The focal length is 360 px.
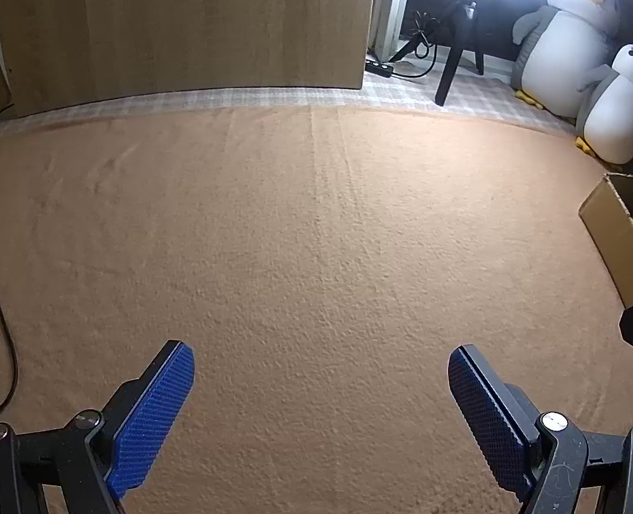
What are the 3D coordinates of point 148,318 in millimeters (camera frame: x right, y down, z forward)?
(-128, 48, 251)

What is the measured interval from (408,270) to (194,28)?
388mm

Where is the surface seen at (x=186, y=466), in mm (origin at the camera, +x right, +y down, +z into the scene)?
(-84, 137, 194)

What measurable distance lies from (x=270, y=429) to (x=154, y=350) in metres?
0.101

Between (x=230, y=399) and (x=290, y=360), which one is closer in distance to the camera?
(x=230, y=399)

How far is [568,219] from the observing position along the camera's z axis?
347mm

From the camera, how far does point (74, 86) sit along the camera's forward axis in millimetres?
391

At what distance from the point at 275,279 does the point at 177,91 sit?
12.93 inches

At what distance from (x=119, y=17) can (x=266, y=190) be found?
32.5 centimetres

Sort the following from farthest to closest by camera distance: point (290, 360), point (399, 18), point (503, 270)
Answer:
point (399, 18), point (503, 270), point (290, 360)

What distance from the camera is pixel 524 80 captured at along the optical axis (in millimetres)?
489

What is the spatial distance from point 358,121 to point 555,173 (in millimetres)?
275

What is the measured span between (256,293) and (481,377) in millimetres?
204

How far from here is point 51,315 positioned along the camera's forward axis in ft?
0.788

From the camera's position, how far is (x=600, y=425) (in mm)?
214

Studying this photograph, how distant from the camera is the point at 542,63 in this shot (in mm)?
443

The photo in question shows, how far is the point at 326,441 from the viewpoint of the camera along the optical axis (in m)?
0.213

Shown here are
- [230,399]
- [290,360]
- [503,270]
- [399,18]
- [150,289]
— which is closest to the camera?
[230,399]

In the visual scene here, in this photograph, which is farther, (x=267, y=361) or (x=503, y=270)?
(x=503, y=270)

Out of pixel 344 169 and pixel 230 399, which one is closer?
pixel 230 399

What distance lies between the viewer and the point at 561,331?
0.874 ft

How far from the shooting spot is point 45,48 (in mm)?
336

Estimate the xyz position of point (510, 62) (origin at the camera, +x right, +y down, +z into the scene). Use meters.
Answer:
(0.375, -0.373, 0.547)
